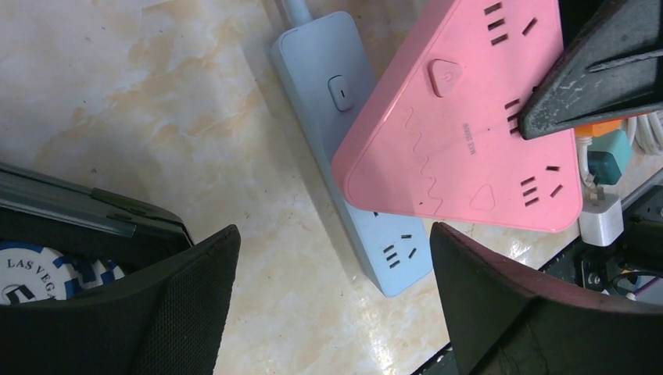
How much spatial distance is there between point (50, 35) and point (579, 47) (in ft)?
0.738

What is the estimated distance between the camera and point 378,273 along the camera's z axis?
21.4cm

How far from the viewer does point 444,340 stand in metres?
0.299

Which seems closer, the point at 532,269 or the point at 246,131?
the point at 532,269

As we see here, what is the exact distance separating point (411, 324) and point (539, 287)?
0.708 ft

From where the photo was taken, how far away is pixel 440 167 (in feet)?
0.528

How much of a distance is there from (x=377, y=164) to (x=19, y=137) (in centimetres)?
15.6

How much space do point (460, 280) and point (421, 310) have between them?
0.596 ft

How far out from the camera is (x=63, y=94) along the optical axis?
0.149 meters

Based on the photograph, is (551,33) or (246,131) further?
(246,131)

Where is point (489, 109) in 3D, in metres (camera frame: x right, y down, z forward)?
(0.069, -0.036, 0.153)

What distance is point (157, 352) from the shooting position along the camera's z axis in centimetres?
7.6

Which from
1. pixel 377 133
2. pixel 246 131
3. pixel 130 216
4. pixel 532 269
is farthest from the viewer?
pixel 246 131

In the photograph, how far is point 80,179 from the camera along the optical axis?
0.156 metres

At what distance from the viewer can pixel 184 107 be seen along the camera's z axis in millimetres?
172

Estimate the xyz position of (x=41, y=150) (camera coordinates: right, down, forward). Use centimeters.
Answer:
(-13.1, -1.6, 14.8)

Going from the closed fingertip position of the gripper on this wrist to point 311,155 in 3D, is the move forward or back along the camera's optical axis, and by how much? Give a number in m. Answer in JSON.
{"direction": "forward", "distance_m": 0.060}

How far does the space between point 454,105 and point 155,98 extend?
0.469 ft

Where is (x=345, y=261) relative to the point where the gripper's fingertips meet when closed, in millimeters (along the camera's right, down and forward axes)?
(6, 32, 86)

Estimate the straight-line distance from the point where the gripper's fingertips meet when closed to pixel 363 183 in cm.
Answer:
2.6

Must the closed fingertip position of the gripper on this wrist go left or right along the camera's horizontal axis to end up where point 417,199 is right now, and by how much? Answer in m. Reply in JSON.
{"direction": "right", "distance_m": 0.039}

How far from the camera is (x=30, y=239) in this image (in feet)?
0.359

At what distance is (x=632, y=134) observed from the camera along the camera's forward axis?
1.240 ft

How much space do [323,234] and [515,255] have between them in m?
0.215

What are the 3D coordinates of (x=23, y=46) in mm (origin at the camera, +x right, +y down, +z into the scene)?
(-131, -59, 140)

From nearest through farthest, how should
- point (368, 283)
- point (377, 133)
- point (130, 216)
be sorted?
point (130, 216) → point (377, 133) → point (368, 283)
